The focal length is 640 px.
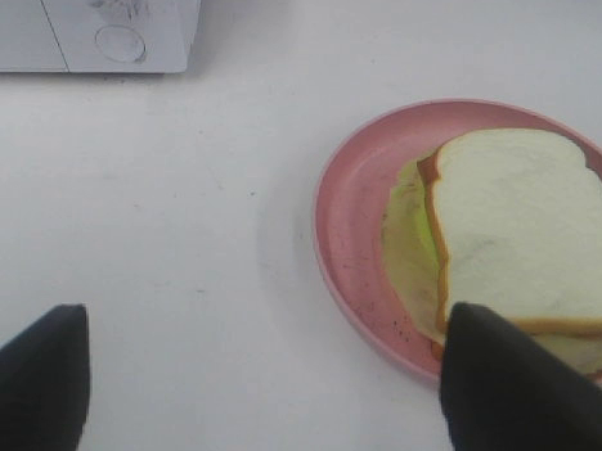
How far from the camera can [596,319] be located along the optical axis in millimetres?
354

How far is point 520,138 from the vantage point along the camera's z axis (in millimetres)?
409

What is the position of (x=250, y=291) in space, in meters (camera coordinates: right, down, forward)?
(-0.032, 0.041, 0.408)

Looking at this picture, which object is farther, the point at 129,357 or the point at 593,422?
the point at 129,357

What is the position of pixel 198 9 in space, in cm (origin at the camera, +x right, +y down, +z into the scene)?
(-8.4, -17.8, 51.7)

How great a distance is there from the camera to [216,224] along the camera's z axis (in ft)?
1.42

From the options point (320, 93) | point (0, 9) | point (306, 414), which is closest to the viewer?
point (306, 414)

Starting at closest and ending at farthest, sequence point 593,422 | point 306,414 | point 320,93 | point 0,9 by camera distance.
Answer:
point 593,422 → point 306,414 → point 0,9 → point 320,93

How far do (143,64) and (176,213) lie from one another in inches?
5.00

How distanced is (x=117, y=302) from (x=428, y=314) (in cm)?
19.0

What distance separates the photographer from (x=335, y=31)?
0.54 metres

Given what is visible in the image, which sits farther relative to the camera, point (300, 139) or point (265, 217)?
point (300, 139)

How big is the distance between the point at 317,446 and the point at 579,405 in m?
0.29

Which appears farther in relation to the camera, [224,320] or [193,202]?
[193,202]

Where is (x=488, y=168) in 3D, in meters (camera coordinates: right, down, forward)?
(0.113, -0.035, 0.396)

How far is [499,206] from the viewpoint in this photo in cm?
38.3

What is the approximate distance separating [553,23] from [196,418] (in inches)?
16.74

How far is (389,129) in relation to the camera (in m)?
0.45

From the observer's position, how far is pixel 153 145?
469mm

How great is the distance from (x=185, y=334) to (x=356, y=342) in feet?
0.34

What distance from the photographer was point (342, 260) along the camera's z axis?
16.34 inches

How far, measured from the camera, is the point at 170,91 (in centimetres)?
49.9

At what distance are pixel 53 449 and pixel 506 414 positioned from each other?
0.07m
